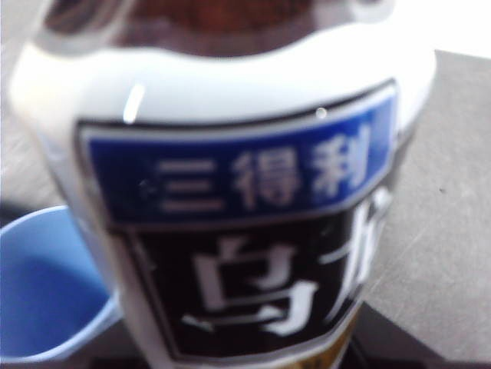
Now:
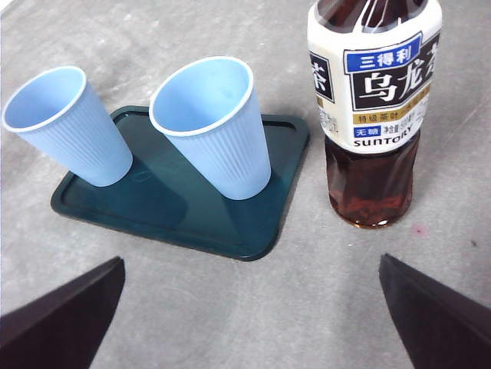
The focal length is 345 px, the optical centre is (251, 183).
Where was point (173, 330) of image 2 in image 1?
out of view
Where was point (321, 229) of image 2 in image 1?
out of view
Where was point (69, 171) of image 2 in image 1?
out of view
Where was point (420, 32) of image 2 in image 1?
moved
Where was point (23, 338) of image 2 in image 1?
on the gripper
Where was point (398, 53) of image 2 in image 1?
moved
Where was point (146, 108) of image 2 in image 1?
out of view
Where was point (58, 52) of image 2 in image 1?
out of view
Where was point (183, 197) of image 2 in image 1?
out of view
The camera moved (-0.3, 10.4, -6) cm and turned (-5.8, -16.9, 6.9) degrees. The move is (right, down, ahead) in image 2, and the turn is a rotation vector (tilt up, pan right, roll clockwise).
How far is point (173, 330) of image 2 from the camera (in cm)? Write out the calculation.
Same point in image 1: out of view, so can't triangulate
Depth by eye: about 27.3 cm
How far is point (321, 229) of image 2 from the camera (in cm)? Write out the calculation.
Same point in image 1: out of view, so can't triangulate
Depth by eye: about 28.7 cm
